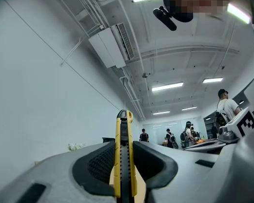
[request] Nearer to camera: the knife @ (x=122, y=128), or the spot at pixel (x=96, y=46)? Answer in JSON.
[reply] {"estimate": "knife @ (x=122, y=128)"}
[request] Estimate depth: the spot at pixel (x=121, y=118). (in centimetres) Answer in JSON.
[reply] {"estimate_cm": 13.8}
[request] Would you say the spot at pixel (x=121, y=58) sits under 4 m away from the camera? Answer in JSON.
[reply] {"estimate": true}
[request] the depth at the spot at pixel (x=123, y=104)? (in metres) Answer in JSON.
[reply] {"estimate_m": 3.114}
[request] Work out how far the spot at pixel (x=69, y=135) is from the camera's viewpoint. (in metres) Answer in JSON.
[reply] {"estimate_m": 0.781}
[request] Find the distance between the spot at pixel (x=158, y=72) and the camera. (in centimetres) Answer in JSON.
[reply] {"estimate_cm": 297.0}
